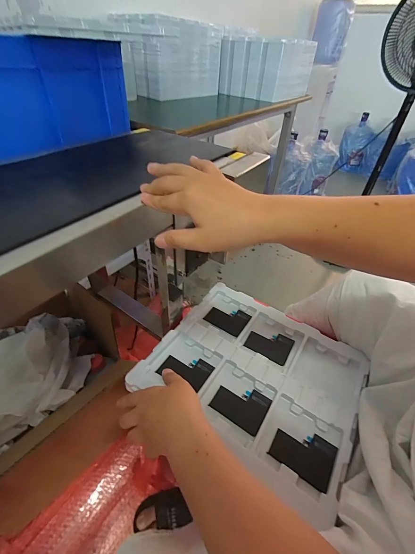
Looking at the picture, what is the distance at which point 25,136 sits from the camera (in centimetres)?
48.3

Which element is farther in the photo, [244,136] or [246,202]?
[244,136]

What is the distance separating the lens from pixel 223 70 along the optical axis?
1.053 m

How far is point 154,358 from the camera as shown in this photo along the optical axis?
44.0 centimetres

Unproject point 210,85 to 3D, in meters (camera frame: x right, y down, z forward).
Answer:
(0.010, -0.764, 1.049)

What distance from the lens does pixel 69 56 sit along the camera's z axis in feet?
1.656

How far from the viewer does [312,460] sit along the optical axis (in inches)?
13.72

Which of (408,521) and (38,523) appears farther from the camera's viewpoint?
(38,523)

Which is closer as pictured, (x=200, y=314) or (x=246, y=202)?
(x=246, y=202)

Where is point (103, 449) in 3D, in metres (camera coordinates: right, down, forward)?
(-0.274, 0.455, 0.698)

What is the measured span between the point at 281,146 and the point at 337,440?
71.28 inches

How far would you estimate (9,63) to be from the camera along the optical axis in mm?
440

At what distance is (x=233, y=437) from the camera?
356 mm

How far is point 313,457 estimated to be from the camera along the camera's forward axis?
35.0 cm

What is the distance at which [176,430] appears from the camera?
0.252 m

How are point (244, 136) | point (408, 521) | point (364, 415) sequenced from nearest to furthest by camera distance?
point (408, 521), point (364, 415), point (244, 136)

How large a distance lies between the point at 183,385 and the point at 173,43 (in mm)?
1064

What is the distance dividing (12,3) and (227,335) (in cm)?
108.1

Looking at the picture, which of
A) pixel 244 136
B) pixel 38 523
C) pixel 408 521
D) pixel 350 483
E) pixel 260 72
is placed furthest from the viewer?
pixel 244 136

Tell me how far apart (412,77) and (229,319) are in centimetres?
118.5

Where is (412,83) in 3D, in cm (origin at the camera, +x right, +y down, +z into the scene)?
(77.3, -73.0, 99.3)

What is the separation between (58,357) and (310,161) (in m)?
1.849

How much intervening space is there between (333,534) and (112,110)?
809 millimetres
